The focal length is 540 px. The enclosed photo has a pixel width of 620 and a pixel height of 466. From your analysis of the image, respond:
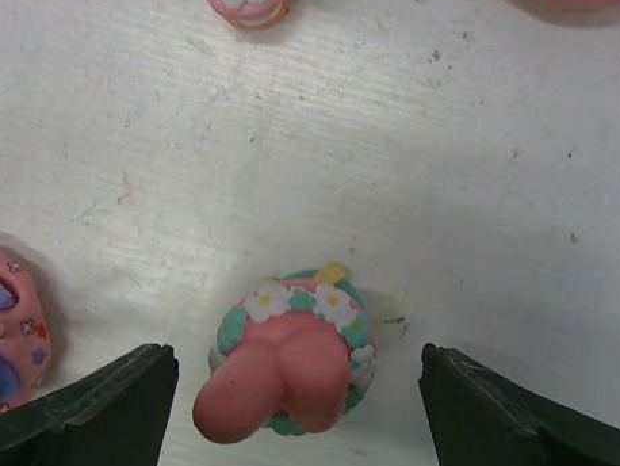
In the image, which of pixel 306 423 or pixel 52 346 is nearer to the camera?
pixel 306 423

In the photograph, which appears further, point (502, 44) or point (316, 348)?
point (502, 44)

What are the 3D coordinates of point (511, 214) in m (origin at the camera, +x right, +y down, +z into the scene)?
(0.063, -0.006, 0.169)

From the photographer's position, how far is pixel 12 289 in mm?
173

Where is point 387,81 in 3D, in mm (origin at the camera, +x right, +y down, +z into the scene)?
(24, -47, 169)

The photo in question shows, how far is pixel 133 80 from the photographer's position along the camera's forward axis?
0.579ft

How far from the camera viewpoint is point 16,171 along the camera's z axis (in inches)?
7.25

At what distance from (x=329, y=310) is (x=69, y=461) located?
6.6 centimetres

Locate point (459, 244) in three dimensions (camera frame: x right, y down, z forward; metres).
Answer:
(0.048, 0.004, 0.172)

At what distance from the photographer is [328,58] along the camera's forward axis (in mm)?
170

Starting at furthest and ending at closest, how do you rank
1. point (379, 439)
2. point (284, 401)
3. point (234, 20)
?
point (379, 439) → point (234, 20) → point (284, 401)

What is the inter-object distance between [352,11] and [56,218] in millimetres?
121

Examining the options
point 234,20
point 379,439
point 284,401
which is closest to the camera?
point 284,401

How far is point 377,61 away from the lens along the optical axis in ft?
0.552

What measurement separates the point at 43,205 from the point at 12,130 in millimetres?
27

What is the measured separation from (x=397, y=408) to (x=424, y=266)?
5.0cm

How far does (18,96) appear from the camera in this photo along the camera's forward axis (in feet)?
0.594

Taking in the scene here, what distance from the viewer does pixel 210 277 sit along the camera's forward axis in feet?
0.595

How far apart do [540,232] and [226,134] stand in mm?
105

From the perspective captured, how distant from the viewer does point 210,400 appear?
10.7cm

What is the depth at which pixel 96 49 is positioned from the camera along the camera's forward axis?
0.177m

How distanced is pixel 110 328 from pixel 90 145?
64 millimetres
